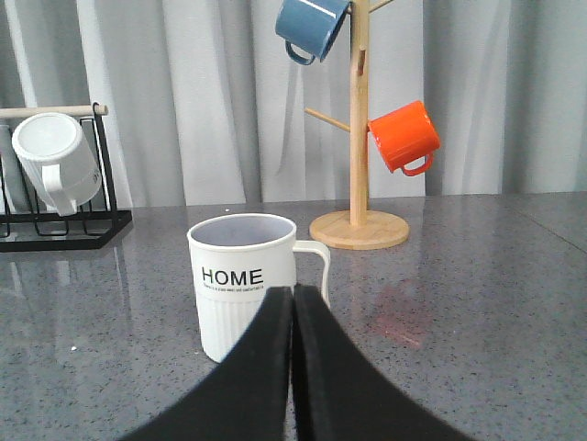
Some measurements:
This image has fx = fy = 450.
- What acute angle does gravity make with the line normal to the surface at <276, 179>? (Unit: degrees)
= 89
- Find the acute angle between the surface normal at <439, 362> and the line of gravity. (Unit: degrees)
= 0
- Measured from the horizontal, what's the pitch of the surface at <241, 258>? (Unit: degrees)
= 86
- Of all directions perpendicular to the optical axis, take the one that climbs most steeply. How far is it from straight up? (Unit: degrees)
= 18
